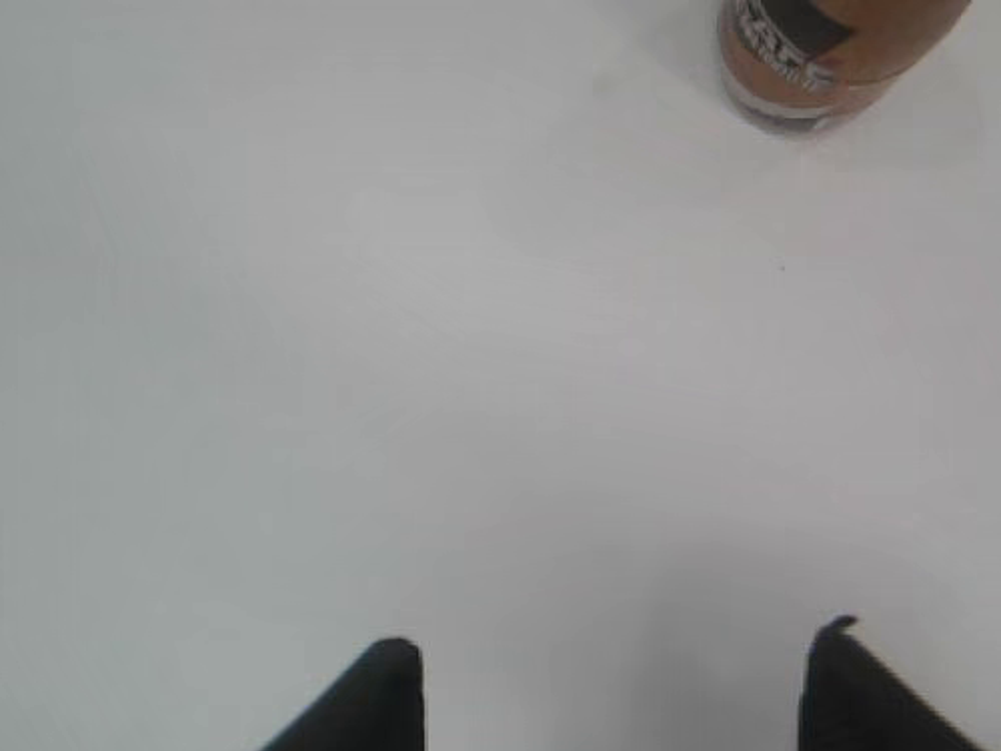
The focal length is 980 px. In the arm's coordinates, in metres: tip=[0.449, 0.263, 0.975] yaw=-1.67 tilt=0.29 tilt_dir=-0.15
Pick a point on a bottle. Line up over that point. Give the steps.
Bottle: at (803, 61)
Where the gripper would land: (594, 494)
Gap right in the picture ≈ 0.053 m
Gap up in the picture ≈ 0.123 m
Picture right, in the arm's axes = (cos(yaw), sin(yaw)) = (cos(-1.67), sin(-1.67)) = (-0.099, -0.995)
Picture up, in the arm's axes = (-sin(yaw), cos(yaw)) = (0.995, -0.099)
Move = gap right · picture right + gap up · picture up = 0.053 · (-0.099, -0.995) + 0.123 · (0.995, -0.099) = (0.117, -0.065) m
Target = tip + move = (0.449, 0.263) + (0.117, -0.065) = (0.566, 0.198) m
Length of the move = √(0.117² + (-0.065)²) = 0.134 m
Lined up before moving (within 0.02 m)? 0.134 ≥ 0.02, so no
